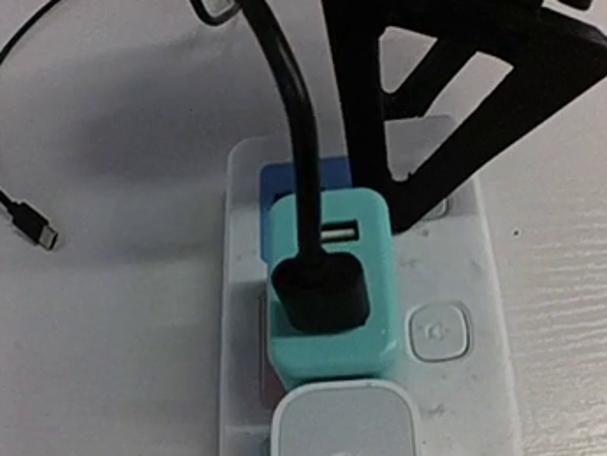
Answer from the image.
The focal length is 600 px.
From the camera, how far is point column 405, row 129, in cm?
I'd estimate 18.6 cm.
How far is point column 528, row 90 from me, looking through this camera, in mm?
The camera is 125 mm from point column 528, row 90.
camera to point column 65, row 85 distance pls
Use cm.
I'd say 26.7 cm.
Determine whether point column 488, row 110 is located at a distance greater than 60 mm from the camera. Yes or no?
Yes
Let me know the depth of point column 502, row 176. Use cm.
20.5 cm, roughly.
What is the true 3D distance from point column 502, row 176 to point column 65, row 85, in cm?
About 20.1 cm, straight-line.
